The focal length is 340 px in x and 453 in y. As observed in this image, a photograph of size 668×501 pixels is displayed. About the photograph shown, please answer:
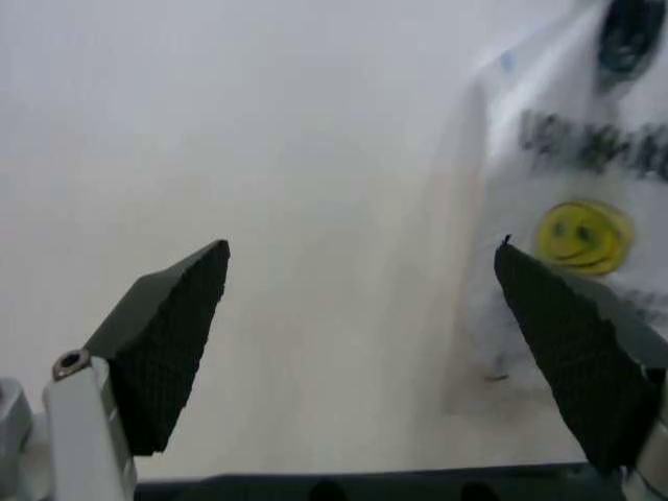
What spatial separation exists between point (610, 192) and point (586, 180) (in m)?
0.03

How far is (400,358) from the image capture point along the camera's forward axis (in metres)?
0.47

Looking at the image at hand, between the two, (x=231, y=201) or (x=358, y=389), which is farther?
(x=358, y=389)

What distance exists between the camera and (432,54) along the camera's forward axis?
36.5 centimetres

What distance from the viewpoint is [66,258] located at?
1.260 feet

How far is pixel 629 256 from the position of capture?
0.40m

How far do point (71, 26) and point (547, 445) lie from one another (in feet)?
2.49

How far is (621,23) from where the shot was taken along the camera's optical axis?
34.7cm

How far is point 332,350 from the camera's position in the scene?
454 millimetres

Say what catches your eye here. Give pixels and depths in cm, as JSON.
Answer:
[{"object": "smiley bag", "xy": [564, 210], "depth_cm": 39.8}]

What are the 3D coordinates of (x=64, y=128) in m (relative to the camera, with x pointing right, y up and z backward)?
(-0.278, 0.095, -0.348)

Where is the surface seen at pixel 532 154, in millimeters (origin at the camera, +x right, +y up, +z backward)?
(209, 75, -351)

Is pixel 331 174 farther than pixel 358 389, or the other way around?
pixel 358 389

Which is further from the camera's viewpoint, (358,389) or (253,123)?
(358,389)

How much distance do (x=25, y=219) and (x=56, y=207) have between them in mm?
36

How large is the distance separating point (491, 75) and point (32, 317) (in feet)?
1.85

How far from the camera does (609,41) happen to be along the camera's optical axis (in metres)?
0.35

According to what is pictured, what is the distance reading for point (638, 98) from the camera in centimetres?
36.7
